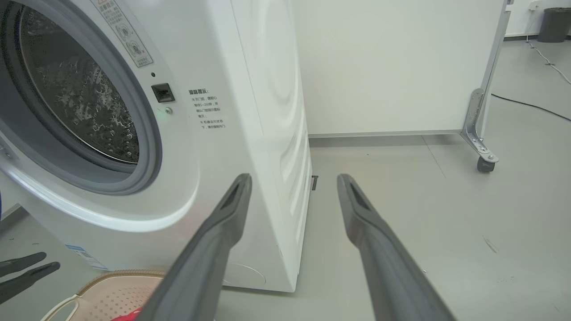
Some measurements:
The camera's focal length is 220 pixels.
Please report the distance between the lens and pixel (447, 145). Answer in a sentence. Seen from the camera, pixel (447, 145) lies at a depth of 81.7 cm.
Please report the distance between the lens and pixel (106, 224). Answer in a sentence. Seen from the camera, pixel (106, 224) lies at a depth of 40.2 cm.
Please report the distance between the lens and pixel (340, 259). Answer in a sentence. Seen from the camera, pixel (340, 259) lies at a depth of 51.4 cm.
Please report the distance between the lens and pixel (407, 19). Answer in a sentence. Seen from the camera, pixel (407, 19) lies at a depth of 59.7 cm.
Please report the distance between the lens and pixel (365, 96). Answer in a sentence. Seen from the camera, pixel (365, 96) lies at a depth of 75.7 cm.
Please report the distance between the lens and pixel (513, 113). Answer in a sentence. Seen from the camera, pixel (513, 113) lies at a depth of 93.9 cm.
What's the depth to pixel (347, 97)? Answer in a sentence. In camera coordinates, pixel (347, 97) has a depth of 77.3 cm.
